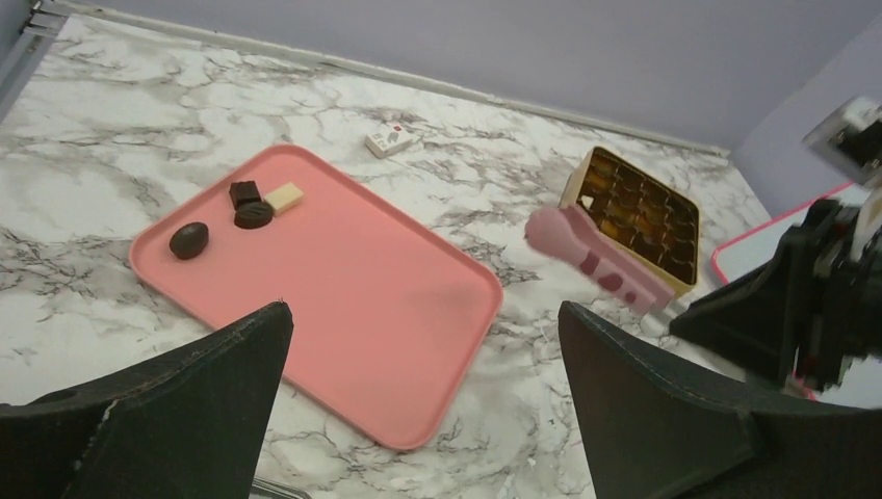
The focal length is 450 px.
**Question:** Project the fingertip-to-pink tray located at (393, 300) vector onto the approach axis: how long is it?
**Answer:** The forward offset of the pink tray from the gripper's fingertips along the approach axis is 7 inches.

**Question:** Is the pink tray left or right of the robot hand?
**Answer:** For alignment with the pink tray, the direction of travel is left.

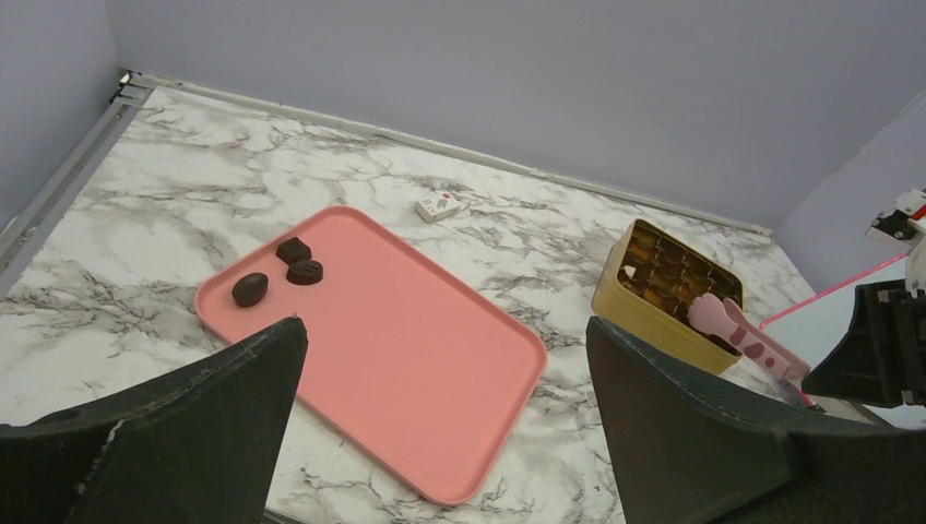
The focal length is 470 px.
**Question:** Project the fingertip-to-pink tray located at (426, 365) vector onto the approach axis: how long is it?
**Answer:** The forward offset of the pink tray from the gripper's fingertips along the approach axis is 6 inches.

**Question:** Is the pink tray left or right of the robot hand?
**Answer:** For alignment with the pink tray, the direction of travel is left.

